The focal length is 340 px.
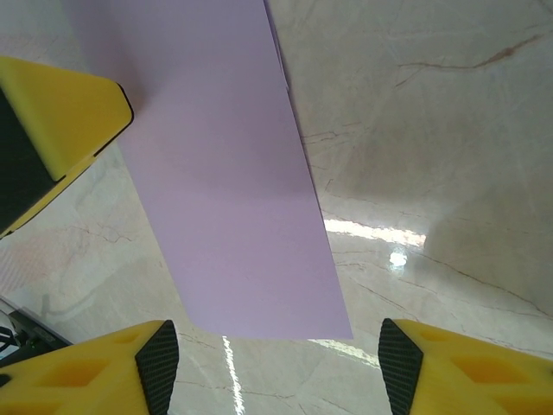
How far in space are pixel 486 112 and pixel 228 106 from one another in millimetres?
84

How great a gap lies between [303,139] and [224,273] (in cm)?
8.2

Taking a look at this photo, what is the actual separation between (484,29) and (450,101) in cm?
1.7

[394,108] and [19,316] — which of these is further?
[19,316]

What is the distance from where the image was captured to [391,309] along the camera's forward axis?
4.70 inches

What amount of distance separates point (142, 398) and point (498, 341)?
0.10 m

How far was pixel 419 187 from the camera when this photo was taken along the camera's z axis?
0.10 metres

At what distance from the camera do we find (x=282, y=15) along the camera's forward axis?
10.3cm

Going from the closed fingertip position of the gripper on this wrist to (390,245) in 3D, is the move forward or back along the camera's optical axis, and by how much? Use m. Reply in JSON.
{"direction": "forward", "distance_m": 0.018}

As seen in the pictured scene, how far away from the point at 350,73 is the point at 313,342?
0.11m

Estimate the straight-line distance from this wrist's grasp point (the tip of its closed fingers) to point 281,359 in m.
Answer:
0.08

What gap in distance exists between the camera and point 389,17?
8.8 centimetres

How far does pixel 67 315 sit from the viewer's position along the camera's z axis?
1.085 feet

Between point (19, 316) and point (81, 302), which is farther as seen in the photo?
point (19, 316)

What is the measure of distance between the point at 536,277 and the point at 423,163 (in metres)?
0.04

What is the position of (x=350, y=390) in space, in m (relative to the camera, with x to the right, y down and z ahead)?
(0.034, 0.079, 0.146)

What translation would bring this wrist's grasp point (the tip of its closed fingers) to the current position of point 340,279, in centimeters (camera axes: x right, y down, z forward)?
(2.4, -0.8, 3.5)

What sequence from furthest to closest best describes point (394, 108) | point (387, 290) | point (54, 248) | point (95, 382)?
point (54, 248)
point (387, 290)
point (394, 108)
point (95, 382)

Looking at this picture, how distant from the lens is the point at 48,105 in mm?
94

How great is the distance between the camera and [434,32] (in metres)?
0.08

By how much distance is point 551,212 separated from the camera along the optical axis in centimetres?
8.3

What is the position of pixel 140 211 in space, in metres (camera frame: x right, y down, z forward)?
(-0.073, 0.001, 0.188)

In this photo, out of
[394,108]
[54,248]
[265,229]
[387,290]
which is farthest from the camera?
[54,248]

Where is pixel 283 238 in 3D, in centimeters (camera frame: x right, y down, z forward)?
(0.5, 1.2, 13.6)

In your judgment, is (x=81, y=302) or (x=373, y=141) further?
(x=81, y=302)

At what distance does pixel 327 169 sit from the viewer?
11.4cm

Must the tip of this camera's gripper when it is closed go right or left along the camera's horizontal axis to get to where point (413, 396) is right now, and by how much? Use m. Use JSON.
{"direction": "right", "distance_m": 0.029}
